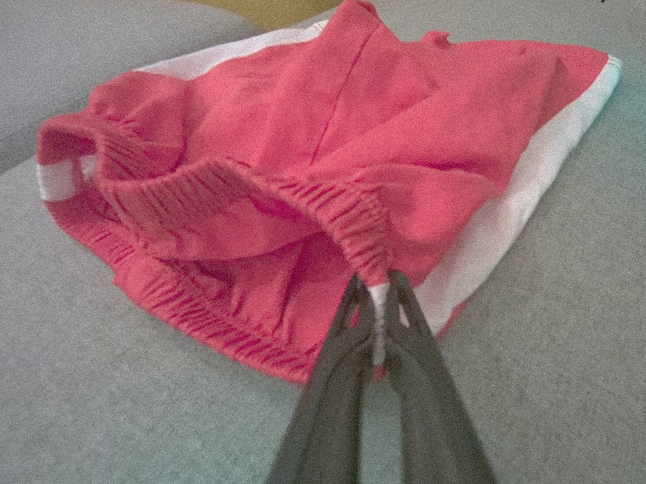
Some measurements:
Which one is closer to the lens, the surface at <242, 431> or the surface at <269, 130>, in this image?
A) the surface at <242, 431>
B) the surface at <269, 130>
A)
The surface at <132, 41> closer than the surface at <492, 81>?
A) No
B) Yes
A)
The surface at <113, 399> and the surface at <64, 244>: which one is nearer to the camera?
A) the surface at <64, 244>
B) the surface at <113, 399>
B)
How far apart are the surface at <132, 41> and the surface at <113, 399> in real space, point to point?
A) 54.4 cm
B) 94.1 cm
A)
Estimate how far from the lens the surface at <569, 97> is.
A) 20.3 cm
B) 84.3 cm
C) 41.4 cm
A)
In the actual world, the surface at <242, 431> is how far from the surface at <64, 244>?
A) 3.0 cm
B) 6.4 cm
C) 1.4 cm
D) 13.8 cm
D)
